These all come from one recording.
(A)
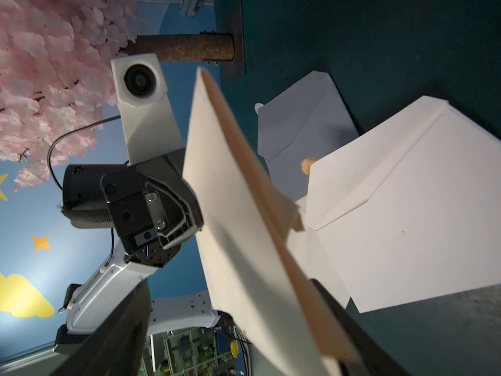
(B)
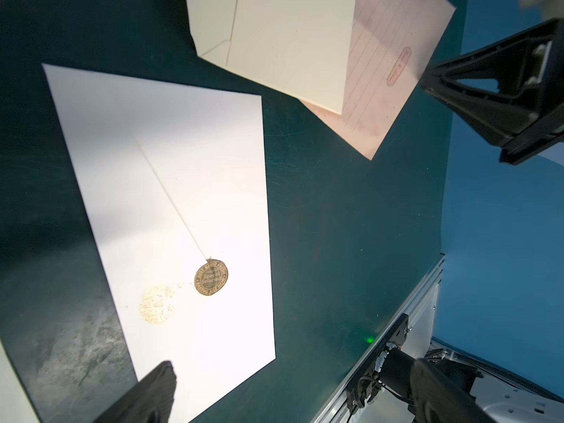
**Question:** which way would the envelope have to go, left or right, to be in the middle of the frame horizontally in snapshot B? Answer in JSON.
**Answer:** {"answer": "right"}

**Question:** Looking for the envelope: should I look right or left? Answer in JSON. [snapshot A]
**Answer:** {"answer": "right"}

